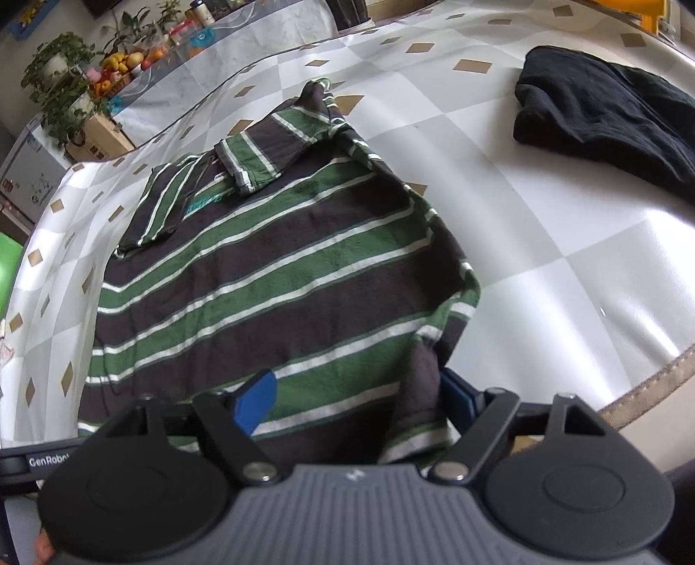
Checking: how far is the shirt @ (x=270, y=278) from my camera right now? A rough figure will do. Answer: about 233 mm
What's the distance from my viewpoint to pixel (x=574, y=98)? A rough figure will do. Answer: about 197 mm
How far apart, point to point, are pixel (x=551, y=94) and the shirt @ (x=270, y=278)? A rough figure will do. Answer: about 294 mm
Now determine: pixel (x=207, y=377) or pixel (x=275, y=64), which is farther from the camera? Answer: pixel (x=275, y=64)
Guess how far pixel (x=551, y=94) is from the lens. A rough figure will do. Answer: about 207 mm
